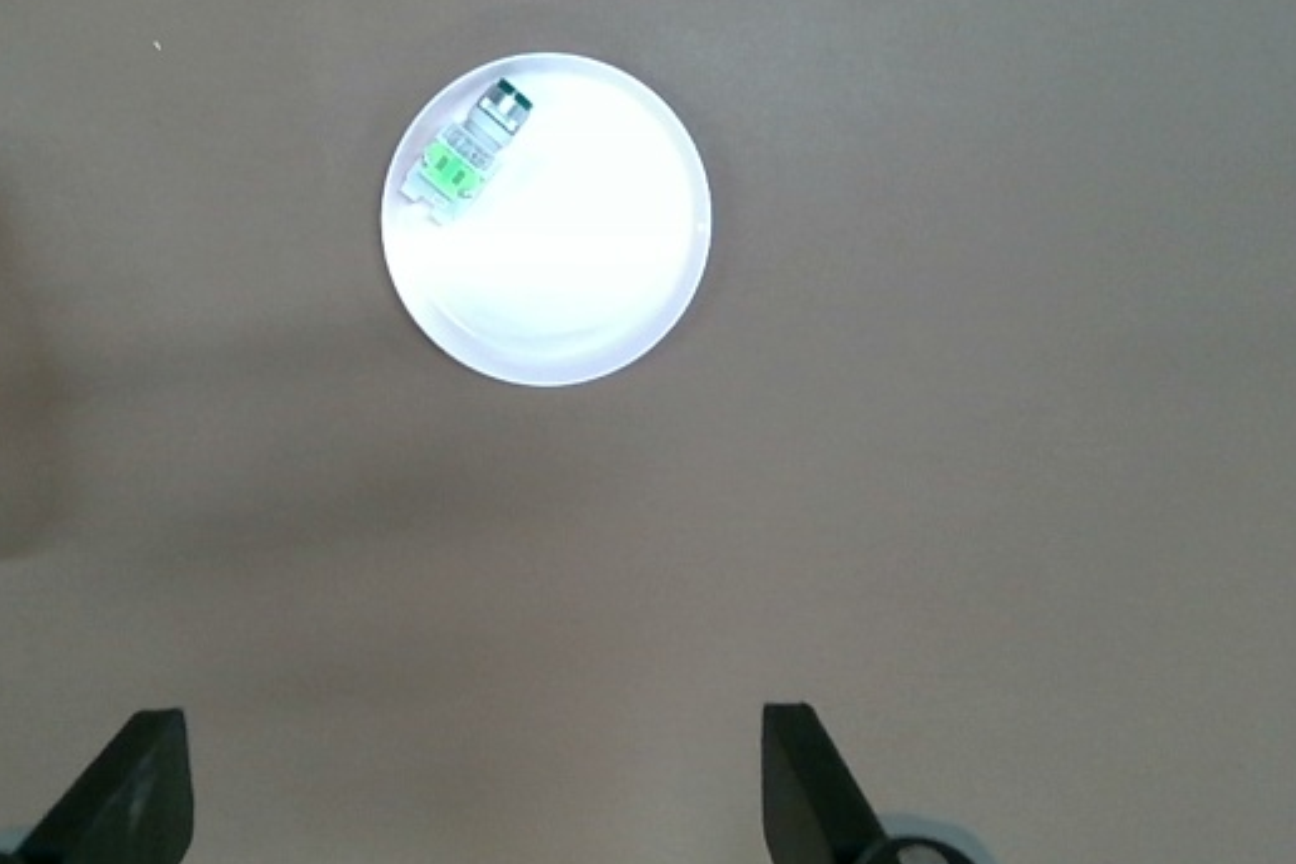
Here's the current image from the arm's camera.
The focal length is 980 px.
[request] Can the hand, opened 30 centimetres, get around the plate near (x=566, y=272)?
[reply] Yes.
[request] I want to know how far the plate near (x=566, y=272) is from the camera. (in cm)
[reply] Roughly 56.2 centimetres from the viewpoint.
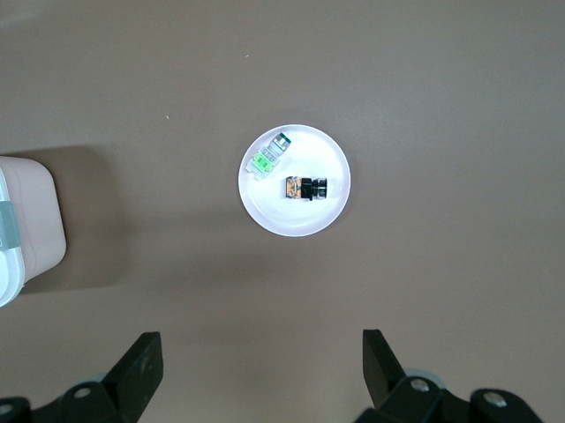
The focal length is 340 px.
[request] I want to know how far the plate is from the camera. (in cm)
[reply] Roughly 57.0 centimetres from the viewpoint.
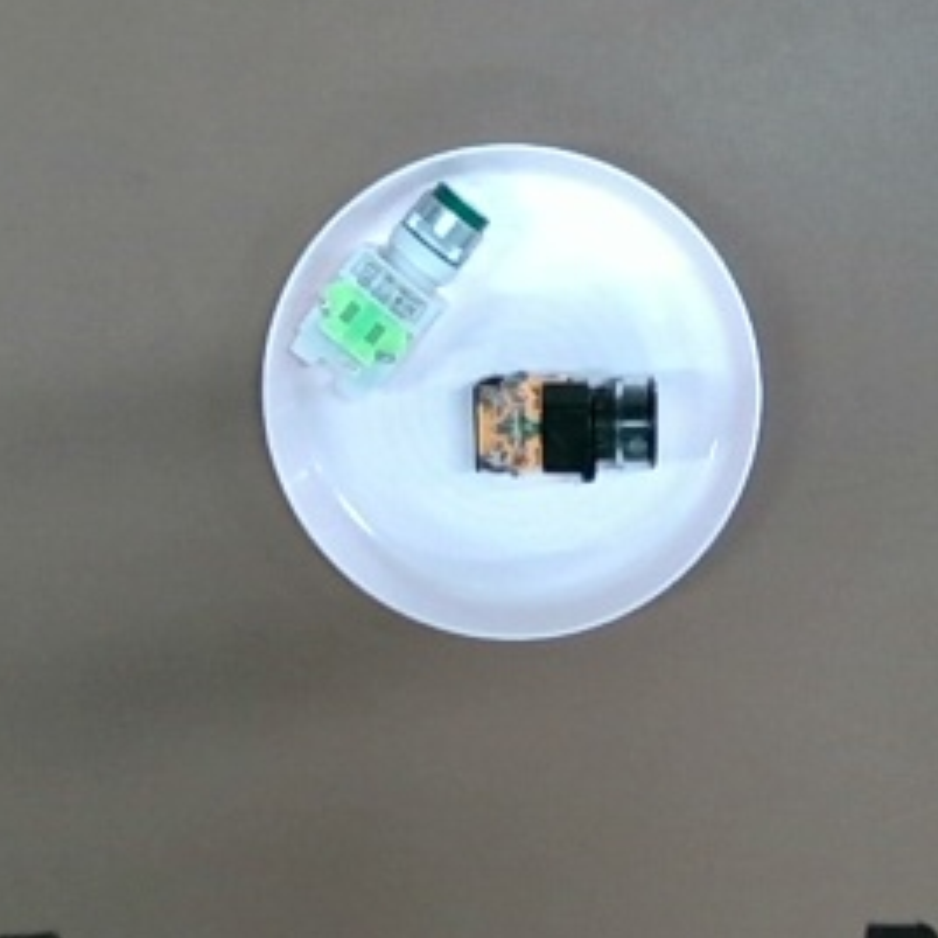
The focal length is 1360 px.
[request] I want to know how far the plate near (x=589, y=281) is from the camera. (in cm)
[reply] Roughly 50.8 centimetres from the viewpoint.
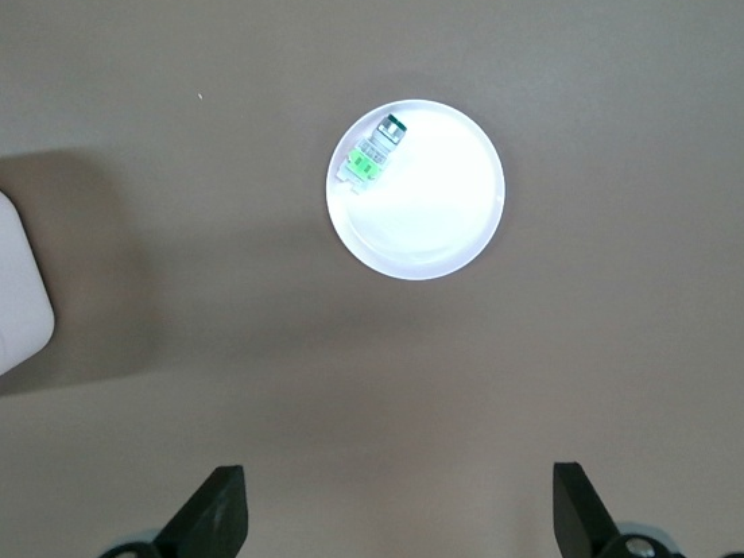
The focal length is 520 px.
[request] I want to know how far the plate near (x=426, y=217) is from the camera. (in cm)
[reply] Roughly 55.9 centimetres from the viewpoint.
